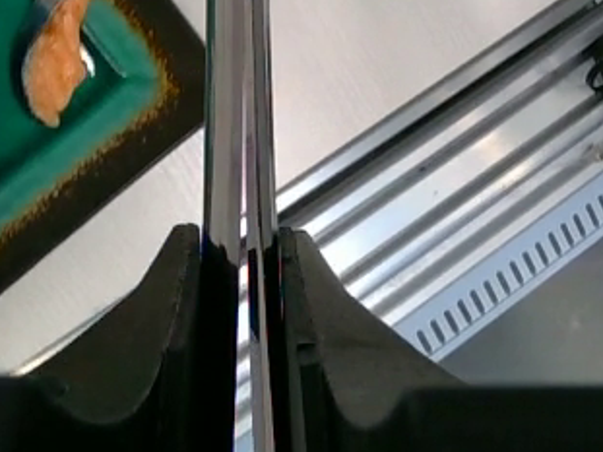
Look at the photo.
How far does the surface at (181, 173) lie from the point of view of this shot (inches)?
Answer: 16.4
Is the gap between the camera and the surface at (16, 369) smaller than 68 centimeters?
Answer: yes
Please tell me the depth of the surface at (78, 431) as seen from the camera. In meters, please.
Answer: 0.045
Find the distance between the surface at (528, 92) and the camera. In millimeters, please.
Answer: 485
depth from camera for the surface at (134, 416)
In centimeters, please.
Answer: 6.2
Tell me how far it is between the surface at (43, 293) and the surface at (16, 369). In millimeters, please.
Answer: 44
